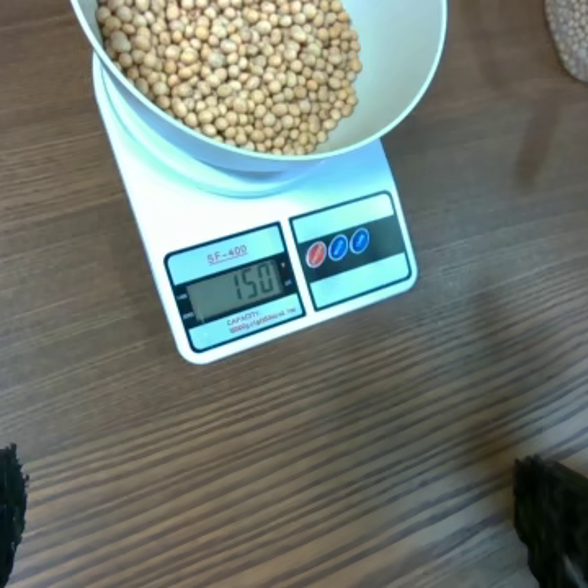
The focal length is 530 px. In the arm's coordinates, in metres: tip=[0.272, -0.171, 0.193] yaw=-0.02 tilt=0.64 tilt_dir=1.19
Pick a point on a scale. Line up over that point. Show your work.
Scale: pixel (278, 247)
Spot straight below the gripper: (184, 404)
Gap right in the image ≈ 0.047 m
Gap up in the image ≈ 0.088 m
Image right, in the arm's axes = (cos(yaw), sin(yaw)) = (cos(-0.02), sin(-0.02)) = (1.000, -0.020)
Image up, in the arm's axes = (-sin(yaw), cos(yaw)) = (0.020, 1.000)
Move = gap right × image right + gap up × image up = 0.047 × (1.000, -0.020) + 0.088 × (0.020, 1.000) = (0.049, 0.087) m
Goal = tip + move = (0.272, -0.171) + (0.049, 0.087) = (0.321, -0.084) m
Length of the move = √(0.049² + 0.087²) = 0.100 m
Lined up already (within 0.02 m)? 0.100 ≥ 0.02, so no
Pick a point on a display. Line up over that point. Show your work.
Display: pixel (245, 286)
Spot straight below the gripper: (184, 404)
Gap right in the image ≈ 0.029 m
Gap up in the image ≈ 0.065 m
Image right, in the arm's axes = (cos(yaw), sin(yaw)) = (cos(-0.02), sin(-0.02)) = (1.000, -0.020)
Image up, in the arm's axes = (-sin(yaw), cos(yaw)) = (0.020, 1.000)
Move = gap right × image right + gap up × image up = 0.029 × (1.000, -0.020) + 0.065 × (0.020, 1.000) = (0.030, 0.064) m
Goal = tip + move = (0.272, -0.171) + (0.030, 0.064) = (0.302, -0.107) m
Length of the move = √(0.030² + 0.064²) = 0.071 m
Lined up already (within 0.02 m)? 0.071 ≥ 0.02, so no
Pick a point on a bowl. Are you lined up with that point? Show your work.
Bowl: pixel (402, 26)
Spot straight below the gripper: (184, 404)
Gap right in the image ≈ 0.095 m
Gap up in the image ≈ 0.192 m
Image right, in the arm's axes = (cos(yaw), sin(yaw)) = (cos(-0.02), sin(-0.02)) = (1.000, -0.020)
Image up, in the arm's axes = (-sin(yaw), cos(yaw)) = (0.020, 1.000)
Move = gap right × image right + gap up × image up = 0.095 × (1.000, -0.020) + 0.192 × (0.020, 1.000) = (0.099, 0.190) m
Goal = tip + move = (0.272, -0.171) + (0.099, 0.190) = (0.371, 0.019) m
Length of the move = √(0.099² + 0.190²) = 0.214 m
Lined up (within 0.02 m)? 0.214 ≥ 0.02, so no
